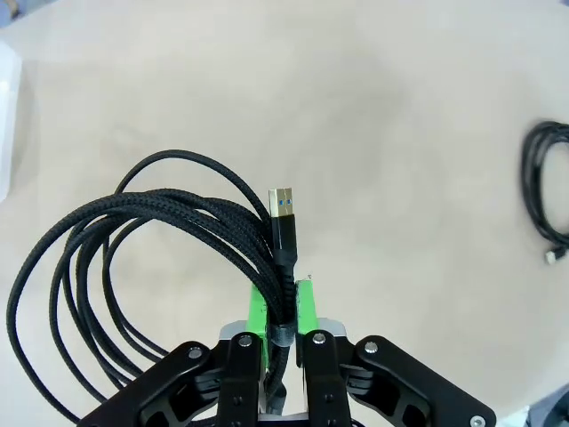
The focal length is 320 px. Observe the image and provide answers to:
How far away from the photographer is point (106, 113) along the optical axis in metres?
0.26

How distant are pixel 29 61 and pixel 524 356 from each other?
2.288 feet

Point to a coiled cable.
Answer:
(196,218)

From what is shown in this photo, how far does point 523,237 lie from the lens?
29.2 centimetres

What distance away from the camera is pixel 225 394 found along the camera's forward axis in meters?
0.08

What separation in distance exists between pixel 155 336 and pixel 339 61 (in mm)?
310

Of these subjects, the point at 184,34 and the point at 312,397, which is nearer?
the point at 312,397

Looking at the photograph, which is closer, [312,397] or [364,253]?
[312,397]

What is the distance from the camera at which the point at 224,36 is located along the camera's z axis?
0.850ft

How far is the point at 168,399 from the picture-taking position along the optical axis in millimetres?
85

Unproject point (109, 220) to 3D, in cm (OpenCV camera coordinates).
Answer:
(-7.8, 0.0, 13.1)

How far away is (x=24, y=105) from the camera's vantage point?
0.828 ft

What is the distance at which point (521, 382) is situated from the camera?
1.019ft

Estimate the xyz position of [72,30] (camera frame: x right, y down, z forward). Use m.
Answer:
(-0.225, -0.201, 0.248)

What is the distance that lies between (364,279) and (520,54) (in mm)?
327

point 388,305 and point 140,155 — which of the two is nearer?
point 140,155

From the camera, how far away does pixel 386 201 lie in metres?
0.28

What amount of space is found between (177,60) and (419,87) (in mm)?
228
